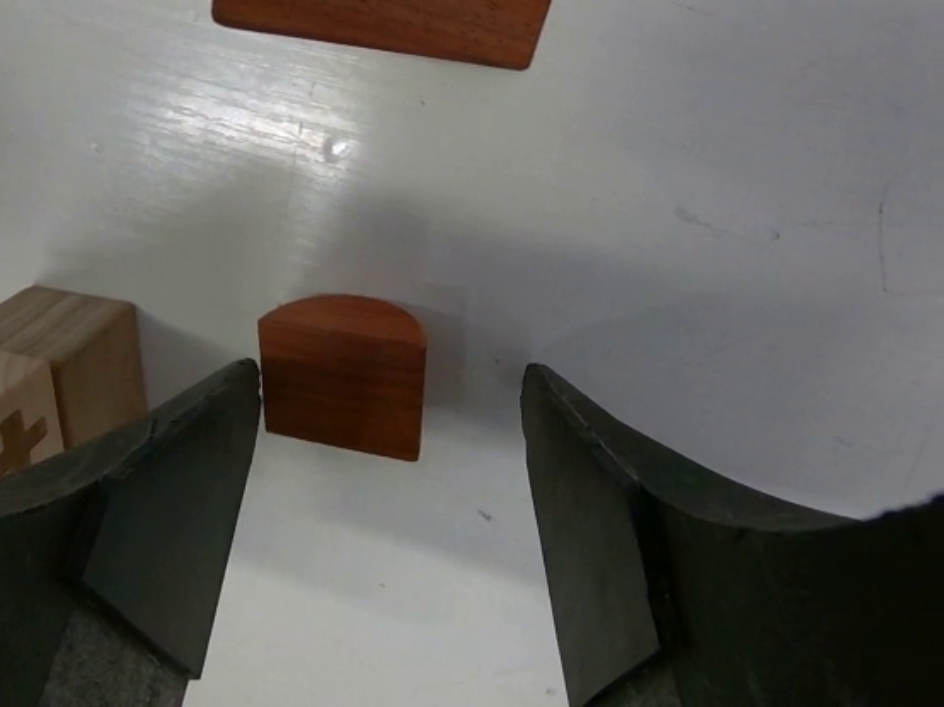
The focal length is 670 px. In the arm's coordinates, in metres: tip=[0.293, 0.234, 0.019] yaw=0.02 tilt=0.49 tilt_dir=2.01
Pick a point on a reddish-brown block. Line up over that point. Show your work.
Reddish-brown block: at (343, 358)
Where the gripper would land: (388, 379)
Gap right in the picture ≈ -0.008 m
Gap up in the picture ≈ 0.010 m
Picture right, in the arm's axes = (cos(yaw), sin(yaw)) = (cos(0.02), sin(0.02)) = (1.000, 0.020)
Picture up, in the arm's axes = (-sin(yaw), cos(yaw)) = (-0.020, 1.000)
Move = gap right · picture right + gap up · picture up = -0.008 · (1.000, 0.020) + 0.010 · (-0.020, 1.000) = (-0.008, 0.010) m
Goal = tip + move = (0.293, 0.234) + (-0.008, 0.010) = (0.285, 0.244) m
Distance to move = √((-0.008)² + 0.010²) = 0.013 m
Lined up already (within 0.02 m)? 0.013 < 0.02, so yes
